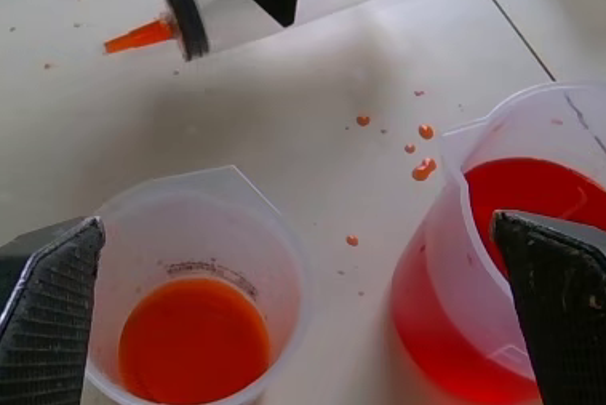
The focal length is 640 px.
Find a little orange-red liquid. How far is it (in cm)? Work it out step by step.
Pixel: (192, 340)
Edge pixels: (120, 342), (267, 342)
Apparent span = 267 - 120 = 147 px
True span: about 5.9 cm
Distance from the camera = focal length * true span / apparent span = 640 * 5.9 / 147 = 25.7 cm
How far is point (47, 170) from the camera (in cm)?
30.1
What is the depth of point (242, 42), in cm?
30.8
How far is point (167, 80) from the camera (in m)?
0.33
